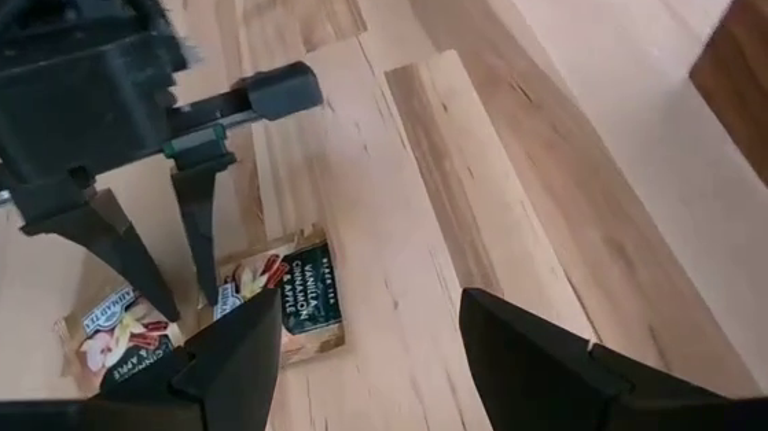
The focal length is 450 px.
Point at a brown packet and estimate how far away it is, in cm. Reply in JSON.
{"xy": [116, 332], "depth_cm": 22.9}
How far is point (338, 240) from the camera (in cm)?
22.8
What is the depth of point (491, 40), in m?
0.260
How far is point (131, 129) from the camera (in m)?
0.150
